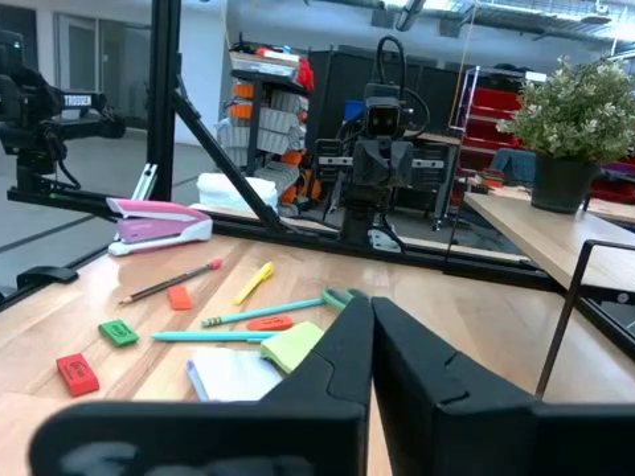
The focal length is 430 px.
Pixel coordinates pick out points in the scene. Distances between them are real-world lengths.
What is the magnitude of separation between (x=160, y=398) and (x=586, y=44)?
5551mm

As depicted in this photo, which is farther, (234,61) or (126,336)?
(234,61)

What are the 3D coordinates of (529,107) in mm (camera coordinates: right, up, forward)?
(295, 181, 586)

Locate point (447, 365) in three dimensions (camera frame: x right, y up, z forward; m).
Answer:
(0.021, -0.021, 0.068)

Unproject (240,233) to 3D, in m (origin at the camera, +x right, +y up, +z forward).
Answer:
(-0.137, 0.008, 0.762)

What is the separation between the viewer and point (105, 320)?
44.6 cm

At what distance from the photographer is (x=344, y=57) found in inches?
155.14

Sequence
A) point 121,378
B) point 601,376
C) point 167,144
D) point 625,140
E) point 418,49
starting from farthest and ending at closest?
1. point 418,49
2. point 167,144
3. point 625,140
4. point 601,376
5. point 121,378

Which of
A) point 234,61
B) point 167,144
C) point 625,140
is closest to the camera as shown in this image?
point 625,140

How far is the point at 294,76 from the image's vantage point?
2.62 meters

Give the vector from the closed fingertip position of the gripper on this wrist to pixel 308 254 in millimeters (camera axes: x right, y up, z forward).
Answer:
(-27, -9, 623)

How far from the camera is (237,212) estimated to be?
0.86 metres

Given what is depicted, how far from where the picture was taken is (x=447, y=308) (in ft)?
1.95

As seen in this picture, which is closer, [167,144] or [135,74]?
[167,144]

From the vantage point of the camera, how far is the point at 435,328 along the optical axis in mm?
533

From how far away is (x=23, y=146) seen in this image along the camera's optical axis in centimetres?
75.5

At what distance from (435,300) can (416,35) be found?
4.71 m

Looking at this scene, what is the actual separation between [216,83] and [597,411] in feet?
15.44

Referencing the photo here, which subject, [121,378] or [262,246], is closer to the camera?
[121,378]

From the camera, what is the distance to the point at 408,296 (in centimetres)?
61.6

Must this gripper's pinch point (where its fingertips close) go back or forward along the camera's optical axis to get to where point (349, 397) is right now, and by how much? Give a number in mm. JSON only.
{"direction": "back", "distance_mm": 50}

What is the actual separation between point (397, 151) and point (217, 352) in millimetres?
333

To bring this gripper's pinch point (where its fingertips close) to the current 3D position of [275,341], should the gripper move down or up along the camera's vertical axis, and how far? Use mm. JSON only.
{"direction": "down", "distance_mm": 83}

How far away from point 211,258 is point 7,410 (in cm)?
35.6

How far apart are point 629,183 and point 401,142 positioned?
3.49 meters

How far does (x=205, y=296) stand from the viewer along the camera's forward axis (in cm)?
52.9

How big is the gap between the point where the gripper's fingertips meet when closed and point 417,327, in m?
0.03
